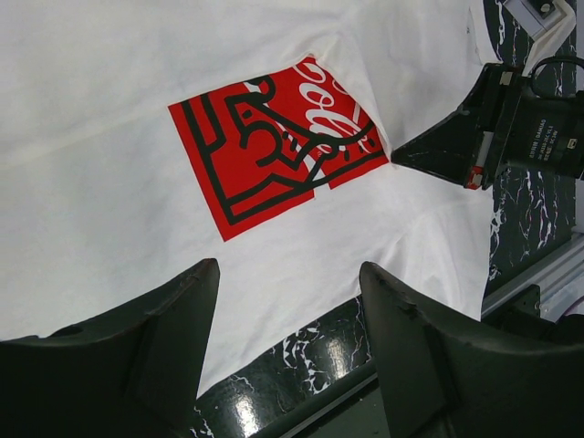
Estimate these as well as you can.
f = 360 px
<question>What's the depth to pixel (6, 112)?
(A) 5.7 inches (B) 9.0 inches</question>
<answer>(B)</answer>
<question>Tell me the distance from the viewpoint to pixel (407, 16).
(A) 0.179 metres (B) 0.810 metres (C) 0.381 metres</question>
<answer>(C)</answer>
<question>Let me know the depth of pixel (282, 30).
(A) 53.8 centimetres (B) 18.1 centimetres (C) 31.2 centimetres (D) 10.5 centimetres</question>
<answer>(C)</answer>
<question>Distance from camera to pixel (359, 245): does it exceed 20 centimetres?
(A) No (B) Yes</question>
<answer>(B)</answer>
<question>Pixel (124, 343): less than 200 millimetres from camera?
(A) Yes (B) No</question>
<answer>(A)</answer>
